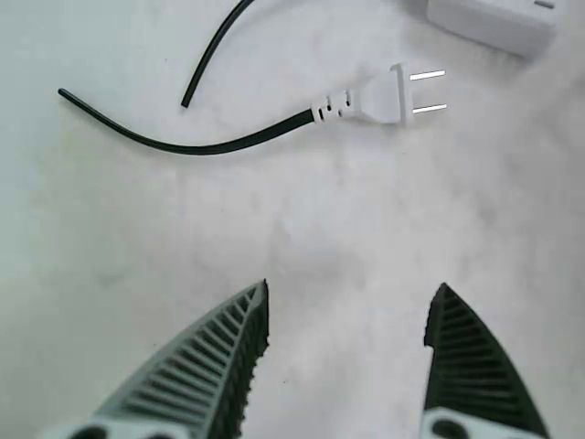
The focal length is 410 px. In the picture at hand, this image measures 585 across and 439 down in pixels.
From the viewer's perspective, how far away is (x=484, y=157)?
0.492ft

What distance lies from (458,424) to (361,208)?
88 mm

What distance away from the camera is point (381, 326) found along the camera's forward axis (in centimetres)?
14.9

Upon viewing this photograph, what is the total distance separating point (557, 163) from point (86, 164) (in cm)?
17.7

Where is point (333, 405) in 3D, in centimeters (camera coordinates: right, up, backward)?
(1.8, -6.8, -14.8)

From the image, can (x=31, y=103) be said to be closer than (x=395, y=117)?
No

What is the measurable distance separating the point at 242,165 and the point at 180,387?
0.091 meters

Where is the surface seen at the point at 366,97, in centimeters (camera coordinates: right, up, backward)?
(2.9, 4.1, -14.5)

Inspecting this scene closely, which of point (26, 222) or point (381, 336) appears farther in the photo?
point (26, 222)

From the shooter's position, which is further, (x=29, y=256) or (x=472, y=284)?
(x=29, y=256)

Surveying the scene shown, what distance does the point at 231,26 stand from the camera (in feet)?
0.549

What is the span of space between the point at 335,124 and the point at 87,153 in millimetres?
100

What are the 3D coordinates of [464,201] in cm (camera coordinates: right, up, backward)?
(6.5, 0.5, -14.9)

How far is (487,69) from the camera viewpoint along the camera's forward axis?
0.153 metres

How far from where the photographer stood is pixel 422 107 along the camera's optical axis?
0.154 m

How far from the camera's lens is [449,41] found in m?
0.156

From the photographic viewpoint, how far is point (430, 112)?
0.505 feet

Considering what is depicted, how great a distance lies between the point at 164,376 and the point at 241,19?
0.137 meters

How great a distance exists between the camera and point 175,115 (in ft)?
0.544

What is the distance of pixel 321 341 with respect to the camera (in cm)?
15.1

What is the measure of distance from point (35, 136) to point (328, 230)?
0.126 m
